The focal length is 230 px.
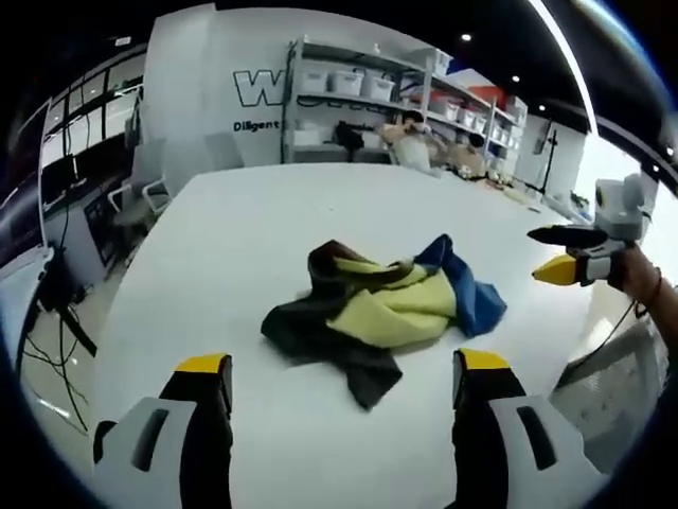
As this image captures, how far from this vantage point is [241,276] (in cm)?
32.4

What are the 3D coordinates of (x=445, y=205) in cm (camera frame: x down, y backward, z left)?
(-17.1, -71.6, -35.3)

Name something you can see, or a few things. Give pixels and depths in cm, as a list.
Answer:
- garment (381, 313): 23.8 cm

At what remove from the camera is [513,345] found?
0.243m

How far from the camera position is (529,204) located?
1063mm

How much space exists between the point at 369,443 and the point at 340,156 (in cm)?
258.1

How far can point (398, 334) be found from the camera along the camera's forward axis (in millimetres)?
231

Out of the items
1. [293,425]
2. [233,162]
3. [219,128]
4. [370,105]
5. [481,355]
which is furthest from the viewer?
[370,105]

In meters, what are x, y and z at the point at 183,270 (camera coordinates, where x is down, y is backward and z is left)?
(0.028, -0.313, 0.274)

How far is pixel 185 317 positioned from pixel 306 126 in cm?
224.4

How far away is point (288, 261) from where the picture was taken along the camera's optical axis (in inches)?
14.46

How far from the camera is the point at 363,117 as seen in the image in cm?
254.0

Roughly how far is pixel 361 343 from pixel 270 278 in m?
0.176

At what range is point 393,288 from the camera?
0.285 metres

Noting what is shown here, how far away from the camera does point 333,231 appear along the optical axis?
0.465 m

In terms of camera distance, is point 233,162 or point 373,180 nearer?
point 373,180

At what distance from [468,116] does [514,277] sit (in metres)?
3.207
